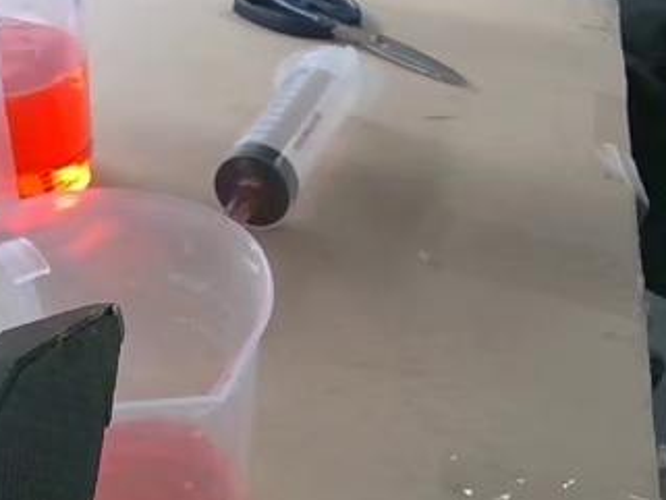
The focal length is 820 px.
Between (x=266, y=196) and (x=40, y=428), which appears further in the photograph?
(x=266, y=196)

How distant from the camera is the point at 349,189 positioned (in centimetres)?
39.7

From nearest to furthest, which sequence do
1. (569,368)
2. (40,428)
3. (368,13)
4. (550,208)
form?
(40,428), (569,368), (550,208), (368,13)

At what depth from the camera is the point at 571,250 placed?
37.6 centimetres

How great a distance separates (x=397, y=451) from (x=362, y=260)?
0.345 feet

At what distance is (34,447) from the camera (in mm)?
74

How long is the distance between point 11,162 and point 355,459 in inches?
6.57

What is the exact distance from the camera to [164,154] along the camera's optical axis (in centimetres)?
41.2

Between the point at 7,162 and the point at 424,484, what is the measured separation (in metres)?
0.187

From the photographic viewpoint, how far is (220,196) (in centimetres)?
35.1

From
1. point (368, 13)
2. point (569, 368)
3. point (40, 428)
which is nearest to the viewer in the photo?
point (40, 428)

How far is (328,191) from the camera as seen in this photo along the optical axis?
0.393m

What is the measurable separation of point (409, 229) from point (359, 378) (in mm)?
102

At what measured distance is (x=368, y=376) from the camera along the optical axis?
29.3 cm

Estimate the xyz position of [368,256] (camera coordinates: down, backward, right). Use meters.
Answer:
(0.004, -0.354, 0.016)

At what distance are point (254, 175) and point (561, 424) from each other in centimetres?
15.5

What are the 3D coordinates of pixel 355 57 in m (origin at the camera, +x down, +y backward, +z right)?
(-0.096, -0.419, 0.013)

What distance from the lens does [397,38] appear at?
1.853 feet

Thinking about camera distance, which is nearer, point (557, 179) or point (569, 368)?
point (569, 368)

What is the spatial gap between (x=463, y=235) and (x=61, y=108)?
18.1 cm

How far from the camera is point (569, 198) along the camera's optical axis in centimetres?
41.2

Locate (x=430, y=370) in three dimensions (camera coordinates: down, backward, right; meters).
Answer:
(0.045, -0.299, 0.037)

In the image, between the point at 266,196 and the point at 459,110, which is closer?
the point at 266,196
